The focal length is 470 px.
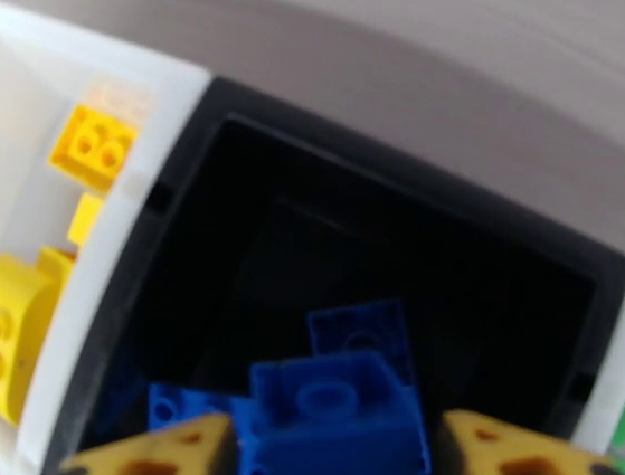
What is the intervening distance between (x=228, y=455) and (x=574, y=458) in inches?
2.59

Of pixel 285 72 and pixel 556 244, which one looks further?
pixel 285 72

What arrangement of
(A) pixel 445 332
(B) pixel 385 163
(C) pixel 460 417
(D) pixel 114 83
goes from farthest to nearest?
(A) pixel 445 332 → (D) pixel 114 83 → (B) pixel 385 163 → (C) pixel 460 417

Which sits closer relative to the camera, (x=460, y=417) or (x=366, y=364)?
(x=460, y=417)

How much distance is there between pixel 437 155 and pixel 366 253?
0.051 metres

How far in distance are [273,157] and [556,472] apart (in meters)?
0.101

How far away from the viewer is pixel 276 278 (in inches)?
6.98

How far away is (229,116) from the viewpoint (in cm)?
11.0

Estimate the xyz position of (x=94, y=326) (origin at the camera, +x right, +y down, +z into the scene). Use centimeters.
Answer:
(-5.5, 2.3, 10.6)

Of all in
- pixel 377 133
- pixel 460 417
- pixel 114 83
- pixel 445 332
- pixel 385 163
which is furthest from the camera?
pixel 377 133

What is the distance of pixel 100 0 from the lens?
0.714 feet

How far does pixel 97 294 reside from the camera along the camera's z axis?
0.107 metres

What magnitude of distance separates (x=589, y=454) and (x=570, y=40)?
0.662 ft

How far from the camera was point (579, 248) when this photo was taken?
0.323ft

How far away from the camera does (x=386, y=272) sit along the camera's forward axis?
17.5 cm

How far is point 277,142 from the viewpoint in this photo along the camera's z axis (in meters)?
0.112

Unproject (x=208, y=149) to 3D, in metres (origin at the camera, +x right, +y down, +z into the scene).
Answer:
(-0.025, -0.021, 0.110)

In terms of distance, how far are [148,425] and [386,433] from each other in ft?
0.286

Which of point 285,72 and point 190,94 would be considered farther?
point 285,72

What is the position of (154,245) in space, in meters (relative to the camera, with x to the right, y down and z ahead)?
(-0.038, 0.002, 0.107)

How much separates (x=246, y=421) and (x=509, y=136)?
15.2cm

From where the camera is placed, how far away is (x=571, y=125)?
0.183 meters

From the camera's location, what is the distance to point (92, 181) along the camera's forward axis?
183 mm
